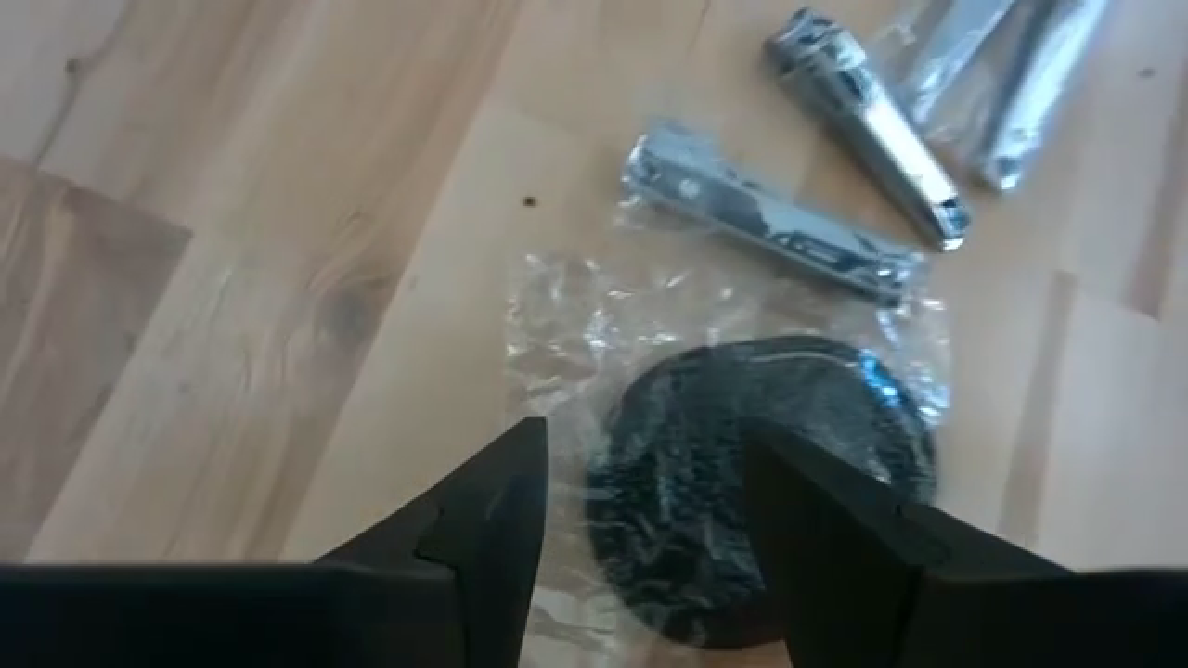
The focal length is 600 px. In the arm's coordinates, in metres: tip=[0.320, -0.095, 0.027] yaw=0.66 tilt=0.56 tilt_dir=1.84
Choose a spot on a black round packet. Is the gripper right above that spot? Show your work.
Black round packet: pixel (680, 468)
Going straight down, the gripper lands at: (604, 443)
Gap right in the image ≈ 0.019 m
Gap up in the image ≈ -0.006 m
Image right, in the arm's axes = (cos(yaw), sin(yaw)) = (cos(0.66), sin(0.66)) = (0.790, 0.613)
Image up, in the arm's axes = (-sin(yaw), cos(yaw)) = (-0.613, 0.790)
Move = gap right × image right + gap up × image up = 0.019 × (0.790, 0.613) + (-0.006) × (-0.613, 0.790) = (0.019, 0.007) m
Goal = tip + move = (0.320, -0.095) + (0.019, 0.007) = (0.339, -0.088) m
Distance to move = √(0.019² + 0.007²) = 0.02025 m
Lined up (within 0.02 m)? 0.02025 ≥ 0.02, so no
